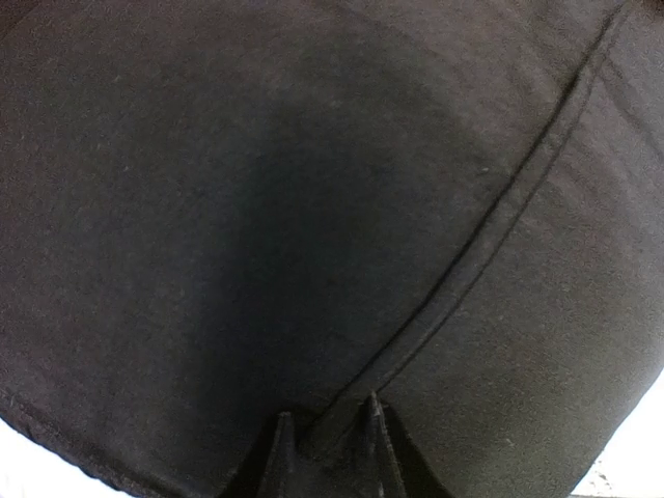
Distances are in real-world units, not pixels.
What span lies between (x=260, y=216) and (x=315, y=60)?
43 mm

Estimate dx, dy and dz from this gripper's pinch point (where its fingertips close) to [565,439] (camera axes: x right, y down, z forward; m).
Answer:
(0.085, 0.017, 0.000)

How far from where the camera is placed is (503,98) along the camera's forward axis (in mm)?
87

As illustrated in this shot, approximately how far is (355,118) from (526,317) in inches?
2.89

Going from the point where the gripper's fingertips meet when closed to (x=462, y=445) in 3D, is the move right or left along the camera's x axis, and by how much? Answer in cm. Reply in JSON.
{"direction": "right", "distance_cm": 4.2}

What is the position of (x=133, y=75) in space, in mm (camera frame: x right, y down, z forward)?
(-54, -48, 83)

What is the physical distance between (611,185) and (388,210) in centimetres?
7.8

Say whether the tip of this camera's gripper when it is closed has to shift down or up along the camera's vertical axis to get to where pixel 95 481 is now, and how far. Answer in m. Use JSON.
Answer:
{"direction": "down", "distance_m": 0.032}

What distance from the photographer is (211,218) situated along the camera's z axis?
8.7 centimetres

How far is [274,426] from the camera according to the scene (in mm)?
82

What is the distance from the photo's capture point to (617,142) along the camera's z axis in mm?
88

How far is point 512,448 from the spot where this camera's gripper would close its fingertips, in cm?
6.3

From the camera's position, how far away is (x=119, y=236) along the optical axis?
86 mm

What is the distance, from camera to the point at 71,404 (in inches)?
3.45

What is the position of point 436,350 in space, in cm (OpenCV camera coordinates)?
(3.0, 2.8, 9.1)

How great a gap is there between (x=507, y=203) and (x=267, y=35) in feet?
0.261

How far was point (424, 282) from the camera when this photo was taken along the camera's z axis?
90 mm

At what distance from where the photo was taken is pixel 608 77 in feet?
0.283

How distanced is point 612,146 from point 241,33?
0.121 meters

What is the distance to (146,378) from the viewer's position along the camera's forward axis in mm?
89

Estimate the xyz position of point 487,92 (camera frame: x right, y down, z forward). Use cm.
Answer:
(4.6, -4.3, 8.7)
